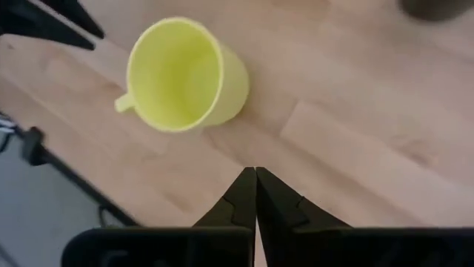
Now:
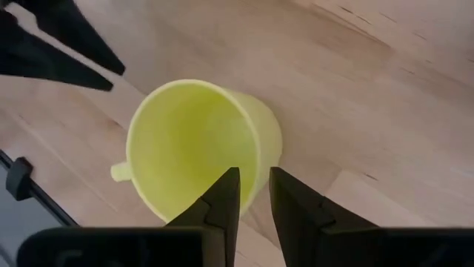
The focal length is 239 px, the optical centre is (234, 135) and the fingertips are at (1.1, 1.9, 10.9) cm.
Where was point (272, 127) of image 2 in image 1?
[240, 74]
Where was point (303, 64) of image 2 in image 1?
[265, 21]
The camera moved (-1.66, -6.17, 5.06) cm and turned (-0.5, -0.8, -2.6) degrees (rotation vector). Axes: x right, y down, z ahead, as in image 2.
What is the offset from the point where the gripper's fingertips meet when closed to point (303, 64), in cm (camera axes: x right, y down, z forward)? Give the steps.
Match in image 1: (265, 21)
Lens distortion: small
With the camera's turn undone = (265, 21) rotated by (0.5, 0.8, 2.6) degrees = (274, 20)
Disparity in y = 20 - 64 = -44 px
Pixels from centre = 20 - 135 = -115 px
Depth = (focal length * move down - pixels from centre * move ahead) / disparity = (239 * (-6.17) - (-115) * 5.06) / (-44) = (-1474.63 - (-581.9)) / (-44) = -892.73 / (-44) = 20.3 cm
Right of the camera = (x - centre x) * depth / focal length = (303 - 234) * 20.3 / 239 = 5.9 cm
Down from the camera = (y - centre y) * depth / focal length = (64 - 135) * 20.3 / 239 = -6.0 cm
From the fingertips = (right, down, depth) - fingertips = (5.9, -6.0, 20.3) - (1.1, 1.9, 10.9) = (4.8, -7.9, 9.4) cm
Would closing now pinch that exact spot? no
